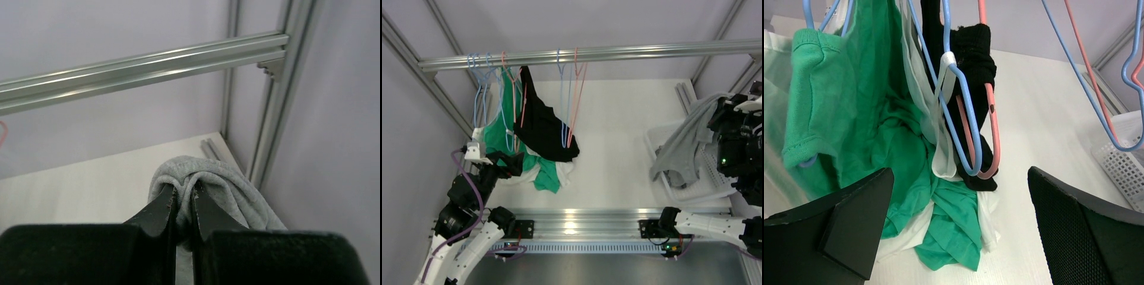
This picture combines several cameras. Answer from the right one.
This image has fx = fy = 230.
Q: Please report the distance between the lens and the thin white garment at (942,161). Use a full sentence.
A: Measured from the camera, the thin white garment at (942,161) is 11.3 inches away.
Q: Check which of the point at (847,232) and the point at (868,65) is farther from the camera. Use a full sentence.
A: Between the point at (847,232) and the point at (868,65), the greater distance from the camera belongs to the point at (868,65).
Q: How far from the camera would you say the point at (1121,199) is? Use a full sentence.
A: From the lens, the point at (1121,199) is about 23.2 inches away.
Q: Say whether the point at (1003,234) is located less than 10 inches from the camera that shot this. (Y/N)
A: N
